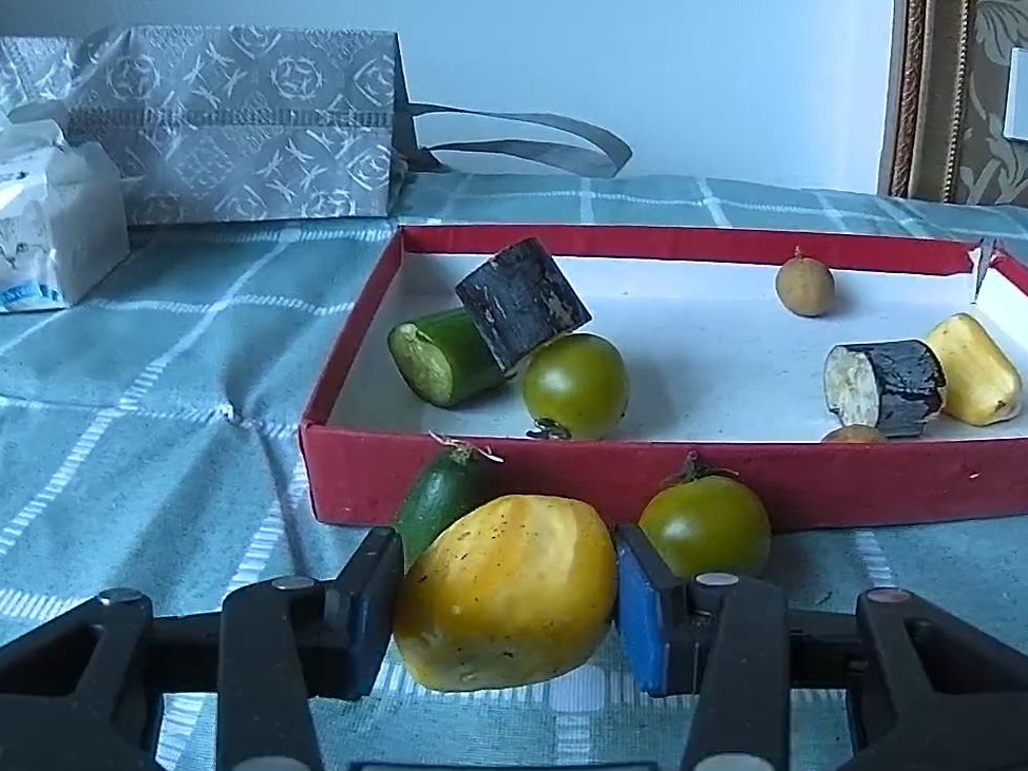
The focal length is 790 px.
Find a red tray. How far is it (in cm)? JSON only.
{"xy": [830, 485], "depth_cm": 21.3}
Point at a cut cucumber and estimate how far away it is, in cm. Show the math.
Location: (445, 357)
Opposite edges: (420, 316), (468, 402)
Size in the image = √((468 - 420)² + (402 - 316)²) = 98 px
Real size ≈ 3.5 cm
Depth = focal length · real size / size in the image = 790 · 3.5 / 98 = 28.2 cm
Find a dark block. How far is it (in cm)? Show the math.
Location: (521, 302)
Opposite edges: (487, 258), (547, 344)
Size in the image = √((547 - 487)² + (344 - 258)²) = 105 px
Real size ≈ 3.4 cm
Depth = focal length · real size / size in the image = 790 · 3.4 / 105 = 25.6 cm
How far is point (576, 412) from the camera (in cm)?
25.1
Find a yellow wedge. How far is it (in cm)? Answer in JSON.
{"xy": [974, 370], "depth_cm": 27.4}
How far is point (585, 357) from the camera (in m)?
0.253
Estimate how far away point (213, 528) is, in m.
0.224
